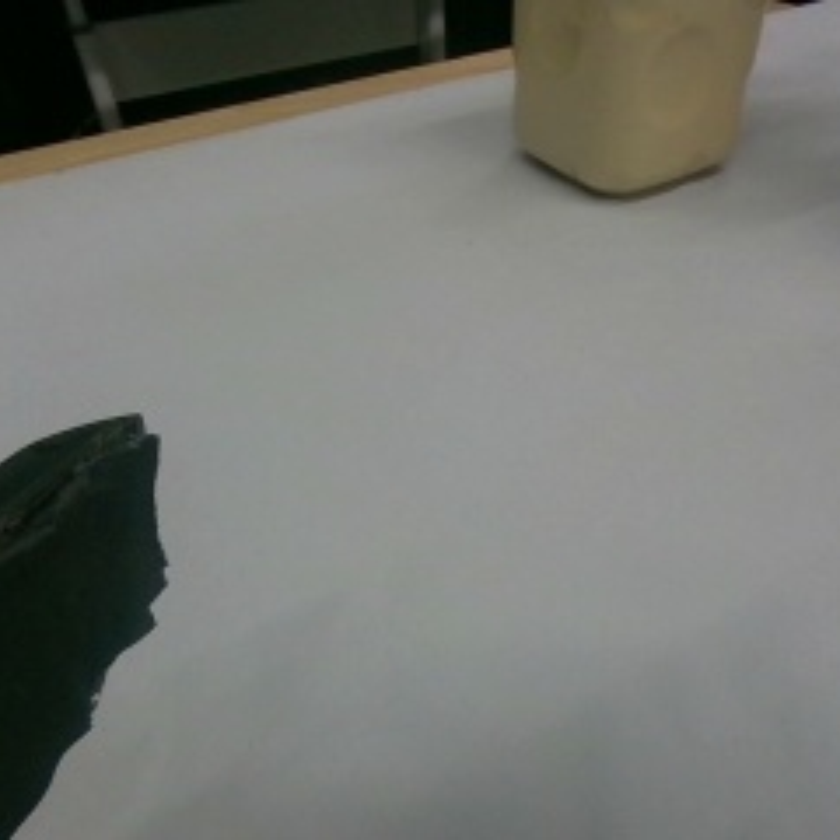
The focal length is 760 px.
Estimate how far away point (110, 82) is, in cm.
150.3
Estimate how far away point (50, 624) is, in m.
0.07
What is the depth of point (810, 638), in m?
0.17
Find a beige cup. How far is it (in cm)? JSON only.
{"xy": [631, 64], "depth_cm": 28.6}
